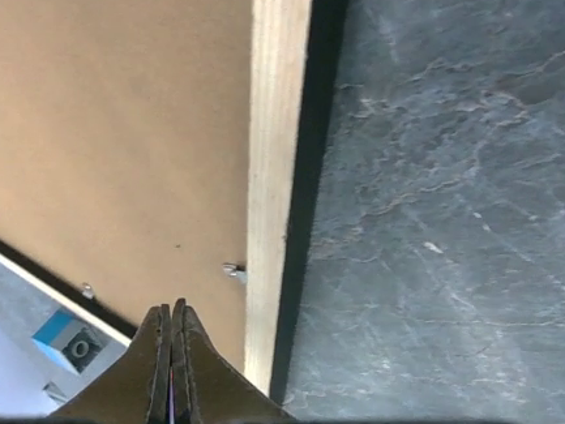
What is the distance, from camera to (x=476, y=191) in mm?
161

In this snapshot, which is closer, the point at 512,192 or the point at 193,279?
the point at 512,192

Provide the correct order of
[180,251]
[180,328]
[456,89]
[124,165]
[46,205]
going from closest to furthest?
[180,328]
[456,89]
[124,165]
[180,251]
[46,205]

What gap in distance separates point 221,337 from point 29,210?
13.7 centimetres

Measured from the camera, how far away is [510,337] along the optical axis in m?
0.191

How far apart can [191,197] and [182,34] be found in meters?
0.068

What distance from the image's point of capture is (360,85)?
0.516 ft

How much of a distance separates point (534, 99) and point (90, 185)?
0.593ft

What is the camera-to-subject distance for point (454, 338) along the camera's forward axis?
206 millimetres

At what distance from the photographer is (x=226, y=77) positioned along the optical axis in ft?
0.547

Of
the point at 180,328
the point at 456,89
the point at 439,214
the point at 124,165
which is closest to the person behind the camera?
the point at 180,328

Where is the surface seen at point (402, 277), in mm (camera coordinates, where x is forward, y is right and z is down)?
(198, 39, 22)

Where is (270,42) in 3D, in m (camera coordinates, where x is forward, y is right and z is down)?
(0.137, -0.003, -0.040)

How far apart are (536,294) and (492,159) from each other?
1.85 inches

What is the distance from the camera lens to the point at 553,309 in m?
0.175

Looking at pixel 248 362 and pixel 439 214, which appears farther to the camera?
pixel 248 362

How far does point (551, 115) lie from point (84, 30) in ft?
0.453

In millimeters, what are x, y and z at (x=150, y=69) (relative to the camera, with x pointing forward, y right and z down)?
(180, -43, -46)

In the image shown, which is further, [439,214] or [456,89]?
[439,214]

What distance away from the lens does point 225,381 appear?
0.295 ft

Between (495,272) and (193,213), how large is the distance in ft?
0.350

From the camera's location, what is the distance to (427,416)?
24.9 centimetres

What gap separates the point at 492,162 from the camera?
6.02 inches
